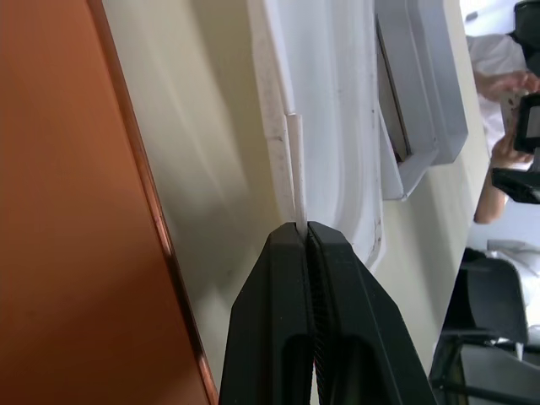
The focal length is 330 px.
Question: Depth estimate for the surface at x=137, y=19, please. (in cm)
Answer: About 8.2 cm from the camera.

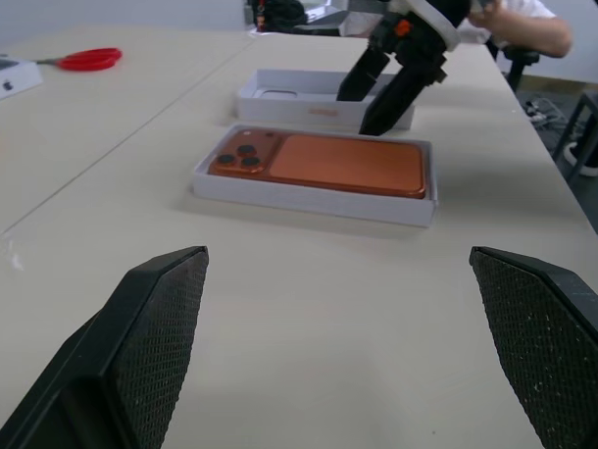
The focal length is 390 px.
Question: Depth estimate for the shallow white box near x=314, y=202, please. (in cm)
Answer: About 26.4 cm from the camera.

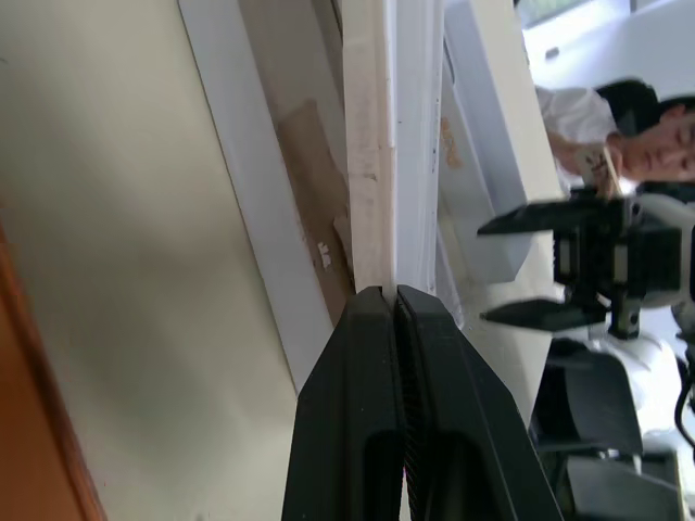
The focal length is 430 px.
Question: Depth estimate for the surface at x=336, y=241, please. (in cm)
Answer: About 16.6 cm from the camera.

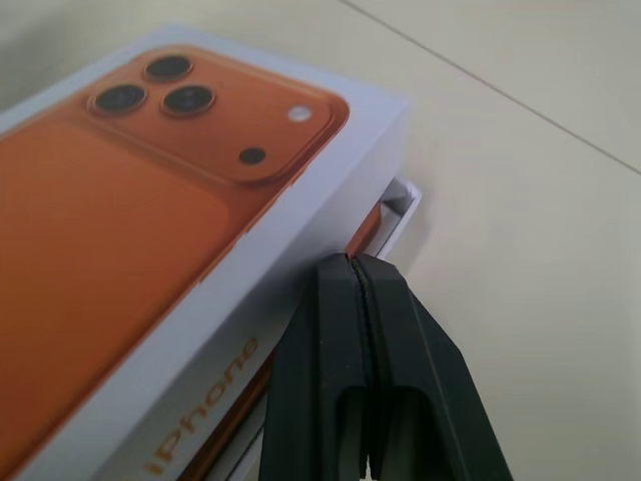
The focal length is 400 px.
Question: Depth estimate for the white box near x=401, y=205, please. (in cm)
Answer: About 14.2 cm from the camera.

